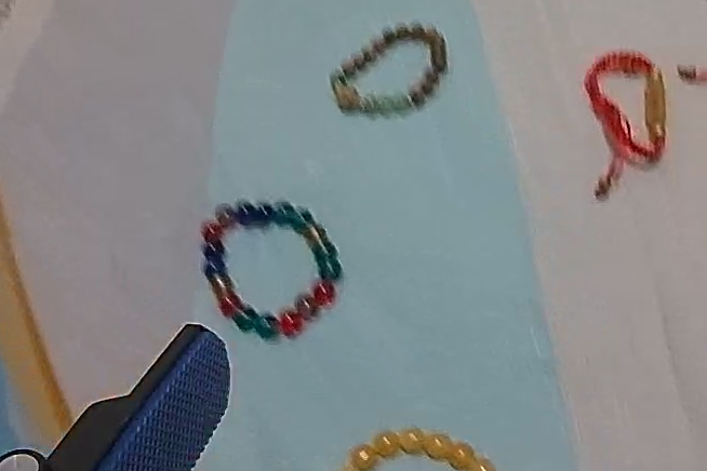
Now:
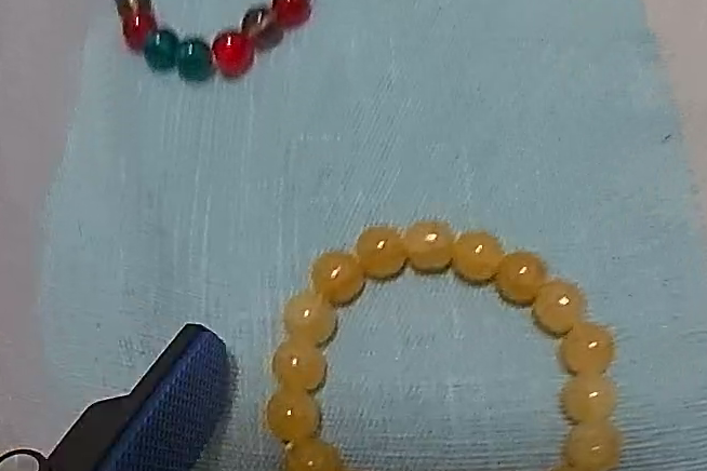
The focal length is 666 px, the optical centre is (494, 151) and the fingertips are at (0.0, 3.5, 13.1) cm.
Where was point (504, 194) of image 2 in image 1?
[452, 411]
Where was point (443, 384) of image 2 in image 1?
out of view
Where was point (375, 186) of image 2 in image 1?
[381, 406]
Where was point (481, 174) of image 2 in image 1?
[439, 399]
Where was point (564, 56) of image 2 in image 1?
[490, 322]
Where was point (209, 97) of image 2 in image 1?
[278, 349]
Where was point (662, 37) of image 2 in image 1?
[549, 310]
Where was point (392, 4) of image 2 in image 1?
[386, 288]
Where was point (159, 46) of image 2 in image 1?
[243, 316]
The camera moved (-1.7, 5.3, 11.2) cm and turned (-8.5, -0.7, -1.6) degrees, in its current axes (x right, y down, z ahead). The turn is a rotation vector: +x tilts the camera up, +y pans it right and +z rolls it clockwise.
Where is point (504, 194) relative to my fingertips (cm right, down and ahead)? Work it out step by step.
In image 1: (452, 411)
Lens distortion: too large to triangulate
Depth by eye ≈ 13.7 cm
Right of the camera = (x − centre x) × depth ÷ focal length = (504 − 494) × 13.7 ÷ 666 = 0.2 cm
Down from the camera = (y − centre y) × depth ÷ focal length = (194 − 151) × 13.7 ÷ 666 = 0.9 cm
From the fingertips = (right, down, depth) − fingertips = (0.2, 0.9, 13.7) − (0.0, 3.5, 13.1) = (0.2, -2.6, 0.6) cm
Between the fingers? no
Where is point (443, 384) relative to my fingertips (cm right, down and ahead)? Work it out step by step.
In image 1: out of view, so can't triangulate
Depth by eye ≈ 11.8 cm
Right of the camera ≈ -0.9 cm
Down from the camera ≈ 4.3 cm
From the fingertips = (right, down, depth) − fingertips = (-0.9, 4.3, 11.8) − (0.0, 3.5, 13.1) = (-0.9, 0.8, -1.3) cm
Between the fingers? yes
